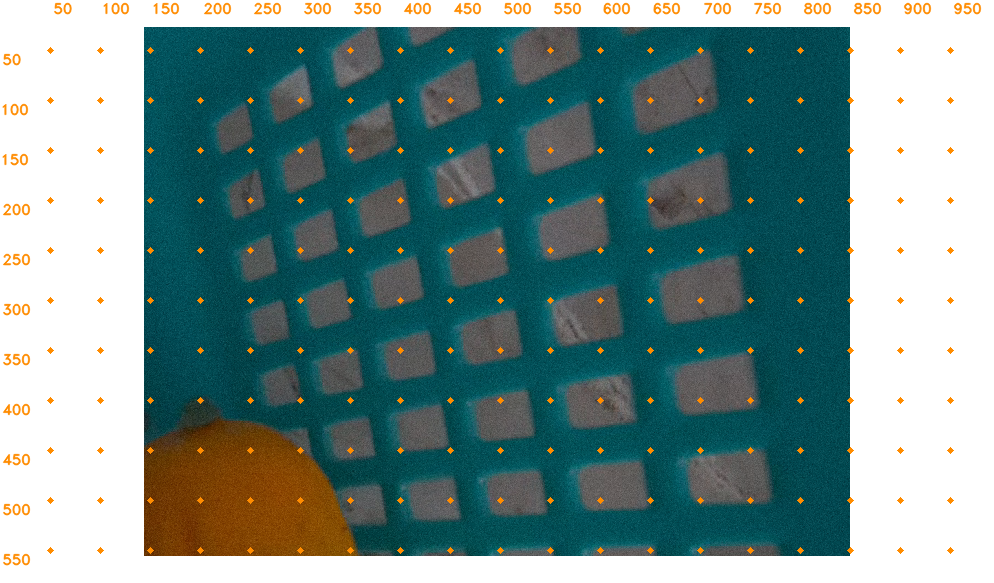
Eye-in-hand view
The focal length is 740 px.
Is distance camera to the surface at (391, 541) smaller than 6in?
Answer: Yes
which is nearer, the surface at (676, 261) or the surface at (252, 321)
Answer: surface at (676, 261)
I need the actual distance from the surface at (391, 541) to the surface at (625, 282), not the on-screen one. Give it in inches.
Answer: 2.0
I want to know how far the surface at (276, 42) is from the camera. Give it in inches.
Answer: 4.9
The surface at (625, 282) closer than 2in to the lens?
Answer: No
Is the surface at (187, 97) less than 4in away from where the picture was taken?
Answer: No
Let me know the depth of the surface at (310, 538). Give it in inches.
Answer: 3.6
